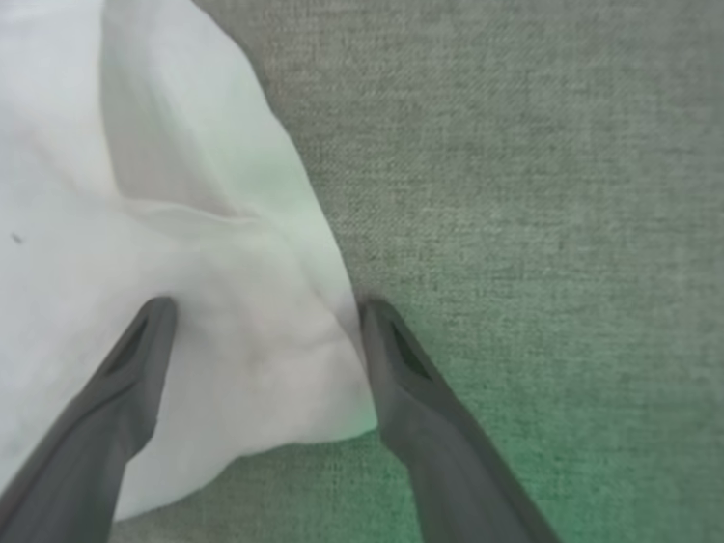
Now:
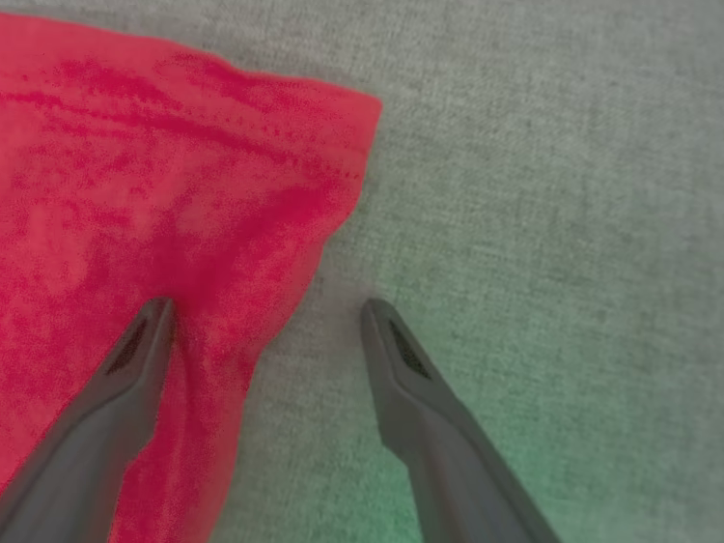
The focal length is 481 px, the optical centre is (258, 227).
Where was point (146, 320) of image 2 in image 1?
on the gripper
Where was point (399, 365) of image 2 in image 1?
on the gripper
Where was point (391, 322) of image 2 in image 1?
on the gripper
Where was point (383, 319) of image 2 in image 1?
on the gripper
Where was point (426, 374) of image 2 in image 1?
on the gripper
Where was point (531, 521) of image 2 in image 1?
on the gripper
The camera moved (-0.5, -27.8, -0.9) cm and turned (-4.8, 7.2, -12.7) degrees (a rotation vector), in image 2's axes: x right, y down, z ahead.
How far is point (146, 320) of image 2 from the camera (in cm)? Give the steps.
In image 1: it moves with the camera, so can't triangulate
Depth by eye ≈ 10.3 cm
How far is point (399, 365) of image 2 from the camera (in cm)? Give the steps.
In image 1: it moves with the camera, so can't triangulate
Depth by eye ≈ 9.1 cm
